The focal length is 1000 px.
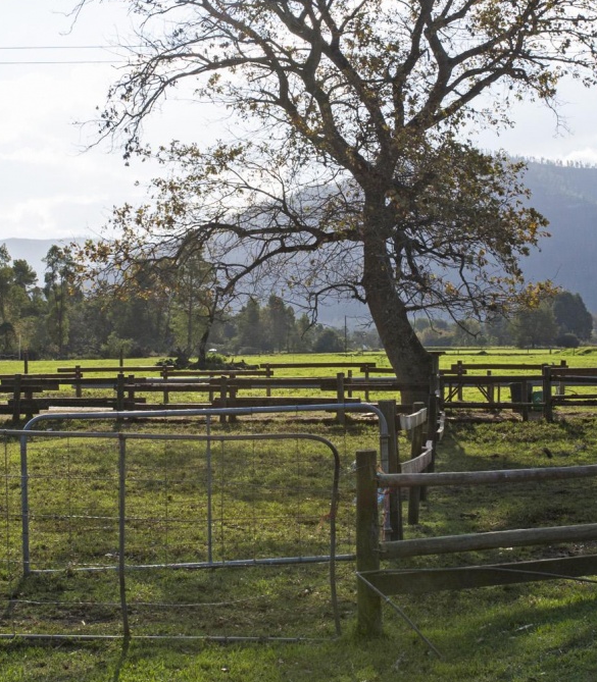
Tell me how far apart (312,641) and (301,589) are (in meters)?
1.77

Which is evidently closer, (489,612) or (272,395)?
(489,612)

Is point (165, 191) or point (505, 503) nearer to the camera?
point (505, 503)

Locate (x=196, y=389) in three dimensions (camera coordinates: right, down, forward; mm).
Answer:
(-2277, 1088, 22352)

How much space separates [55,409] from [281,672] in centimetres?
2221

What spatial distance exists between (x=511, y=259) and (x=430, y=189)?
2.22 m

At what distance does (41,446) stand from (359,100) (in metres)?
9.62

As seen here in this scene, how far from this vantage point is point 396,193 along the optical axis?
19481 mm

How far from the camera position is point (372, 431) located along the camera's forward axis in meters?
20.9

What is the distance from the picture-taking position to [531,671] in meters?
6.26

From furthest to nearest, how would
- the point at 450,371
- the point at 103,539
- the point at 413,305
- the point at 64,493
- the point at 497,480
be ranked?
the point at 450,371 > the point at 413,305 > the point at 64,493 > the point at 103,539 > the point at 497,480

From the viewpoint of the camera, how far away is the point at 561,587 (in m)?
8.76

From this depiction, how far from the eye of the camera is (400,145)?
19348 mm

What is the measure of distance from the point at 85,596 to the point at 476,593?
3388mm

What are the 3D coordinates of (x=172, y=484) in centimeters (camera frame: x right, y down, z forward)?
(-173, 198, 1389)

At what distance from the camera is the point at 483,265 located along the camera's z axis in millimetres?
20333

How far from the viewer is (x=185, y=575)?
31.0ft

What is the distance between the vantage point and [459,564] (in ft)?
33.5

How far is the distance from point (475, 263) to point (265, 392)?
13.3 meters

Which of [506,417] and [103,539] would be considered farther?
[506,417]

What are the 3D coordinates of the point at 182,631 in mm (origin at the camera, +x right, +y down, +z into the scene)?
(-890, 2215, 7730)

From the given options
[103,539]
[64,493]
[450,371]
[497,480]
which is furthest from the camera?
[450,371]

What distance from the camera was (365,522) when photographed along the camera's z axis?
7151mm
